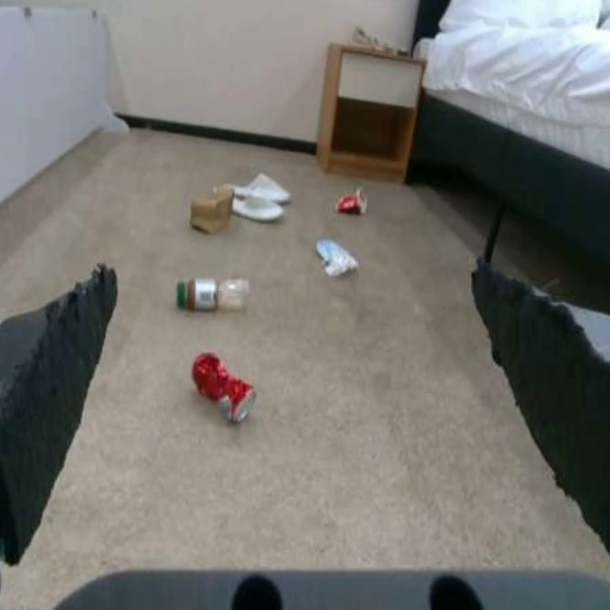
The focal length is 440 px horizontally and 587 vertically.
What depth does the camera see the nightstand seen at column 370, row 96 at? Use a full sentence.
The nightstand seen at column 370, row 96 has a depth from the camera of 200.4 cm.
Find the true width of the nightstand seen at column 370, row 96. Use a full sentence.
Side to side, the width of the nightstand seen at column 370, row 96 is about 44.3 cm.
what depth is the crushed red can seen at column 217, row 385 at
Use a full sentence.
In this image, the depth of the crushed red can seen at column 217, row 385 is roughly 75.8 cm.
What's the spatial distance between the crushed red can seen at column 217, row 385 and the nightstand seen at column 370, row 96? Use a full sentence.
A straight line from the crushed red can seen at column 217, row 385 to the nightstand seen at column 370, row 96 would be 157.7 cm long.
